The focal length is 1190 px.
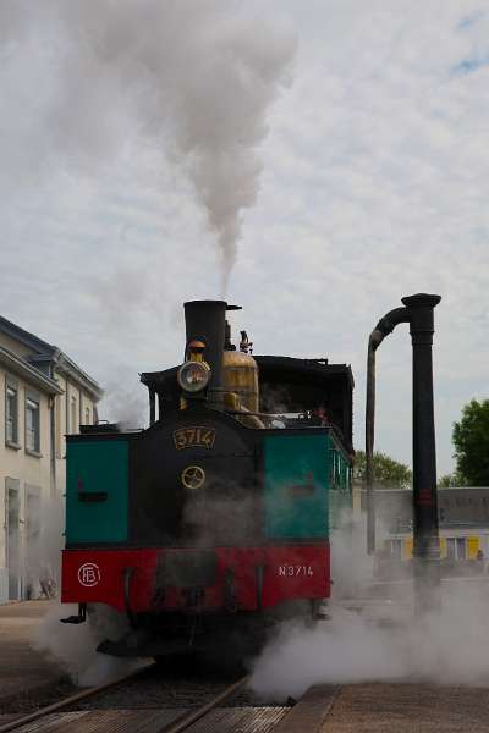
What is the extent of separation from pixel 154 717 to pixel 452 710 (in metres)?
2.08

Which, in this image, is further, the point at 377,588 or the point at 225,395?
the point at 377,588

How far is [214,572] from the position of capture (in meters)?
9.70

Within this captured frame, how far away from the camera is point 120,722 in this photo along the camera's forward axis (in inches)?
310

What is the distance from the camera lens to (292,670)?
9.51 m

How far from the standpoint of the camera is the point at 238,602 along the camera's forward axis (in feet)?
31.5

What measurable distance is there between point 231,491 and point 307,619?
1.23m

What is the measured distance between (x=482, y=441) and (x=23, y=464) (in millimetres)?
42867

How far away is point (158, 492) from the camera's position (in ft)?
32.7

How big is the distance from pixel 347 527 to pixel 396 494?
21826 millimetres

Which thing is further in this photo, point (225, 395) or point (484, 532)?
point (484, 532)

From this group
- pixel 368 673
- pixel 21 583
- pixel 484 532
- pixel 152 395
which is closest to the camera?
pixel 368 673

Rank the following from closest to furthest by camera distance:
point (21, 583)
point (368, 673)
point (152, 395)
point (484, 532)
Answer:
point (368, 673)
point (152, 395)
point (21, 583)
point (484, 532)

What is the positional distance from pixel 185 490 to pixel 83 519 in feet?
3.01

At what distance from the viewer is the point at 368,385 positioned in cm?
1135

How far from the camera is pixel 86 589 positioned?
32.3 ft

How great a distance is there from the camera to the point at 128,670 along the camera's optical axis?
10.7m

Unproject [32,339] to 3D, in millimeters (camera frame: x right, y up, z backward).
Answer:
(-5453, 707, -30500)

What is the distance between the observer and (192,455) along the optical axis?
9.95 meters

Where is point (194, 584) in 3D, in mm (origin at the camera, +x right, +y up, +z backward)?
(-404, -1779, -9672)

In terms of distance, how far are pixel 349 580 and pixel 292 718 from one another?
432 centimetres

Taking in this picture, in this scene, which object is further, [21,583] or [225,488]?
[21,583]

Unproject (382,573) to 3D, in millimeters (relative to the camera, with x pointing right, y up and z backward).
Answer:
(1714, -2583, -14789)
